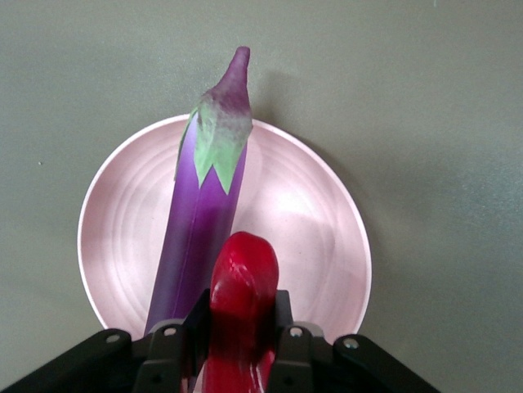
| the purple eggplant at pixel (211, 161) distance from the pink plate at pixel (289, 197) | 0.068 m |
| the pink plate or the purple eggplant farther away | the pink plate |
